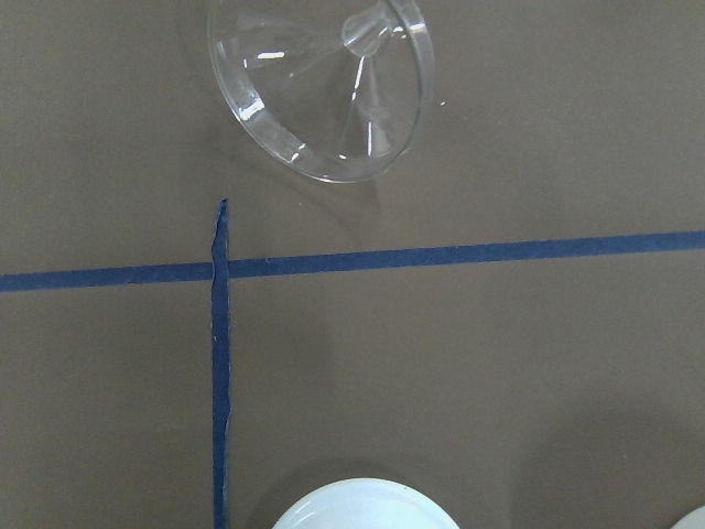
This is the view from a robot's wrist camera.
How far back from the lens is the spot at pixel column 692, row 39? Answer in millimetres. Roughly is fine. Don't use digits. two hundred ninety-five millimetres
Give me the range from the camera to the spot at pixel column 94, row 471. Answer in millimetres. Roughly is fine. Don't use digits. two hundred fifty-five millimetres
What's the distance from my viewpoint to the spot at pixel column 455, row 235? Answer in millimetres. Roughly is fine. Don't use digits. two hundred seventy-five millimetres
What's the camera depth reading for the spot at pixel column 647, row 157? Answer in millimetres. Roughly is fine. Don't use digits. two hundred eighty-two millimetres
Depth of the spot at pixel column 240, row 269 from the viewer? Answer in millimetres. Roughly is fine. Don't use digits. two hundred seventy-two millimetres
